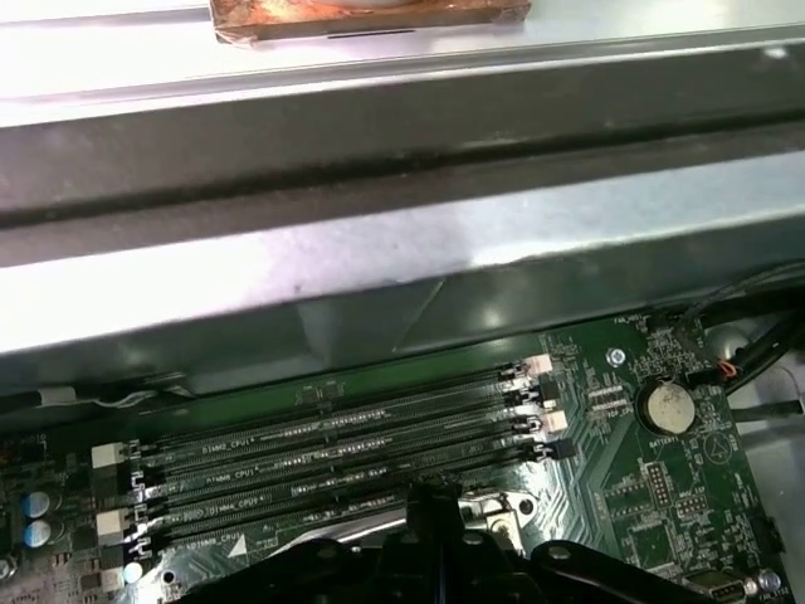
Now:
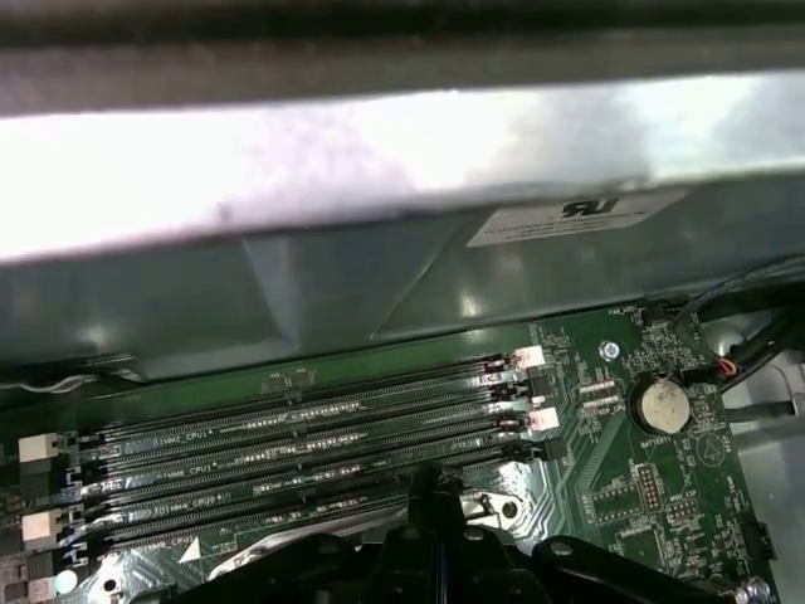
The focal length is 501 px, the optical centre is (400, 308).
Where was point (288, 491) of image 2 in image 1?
[322, 492]
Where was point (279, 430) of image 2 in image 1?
[313, 437]
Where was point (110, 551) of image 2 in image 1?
[168, 546]
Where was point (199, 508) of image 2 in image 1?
[244, 508]
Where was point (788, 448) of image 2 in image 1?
[797, 446]
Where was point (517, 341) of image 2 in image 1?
[528, 350]
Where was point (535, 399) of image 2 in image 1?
[546, 403]
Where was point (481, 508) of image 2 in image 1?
[499, 506]
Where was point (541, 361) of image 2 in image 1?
[550, 368]
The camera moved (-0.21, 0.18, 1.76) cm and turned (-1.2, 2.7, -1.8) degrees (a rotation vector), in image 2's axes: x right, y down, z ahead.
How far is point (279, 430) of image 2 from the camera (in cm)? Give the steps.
In image 1: (313, 437)
Lens distortion: small
With the camera's turn undone = (313, 437) rotated by (1.2, -2.7, 1.8) degrees = (285, 424)
Shift in x = 285 − 279 = 6 px, too small to triangulate
Depth ≈ 16.3 cm
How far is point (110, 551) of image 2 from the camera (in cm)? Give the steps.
In image 1: (168, 546)
Lens distortion: small
With the camera's turn undone = (168, 546) rotated by (1.2, -2.7, 1.8) degrees = (134, 531)
Shift in x = 134 − 110 = 24 px
Pixels from centre = 134 − 400 = -266 px
Depth = (focal length × move right − pixels from centre × move ahead) / shift = (501 × (-0.21) − (-266) × 1.76) / 24 = (-105.21 − (-468.16)) / 24 = 362.95 / 24 = 15.1 cm
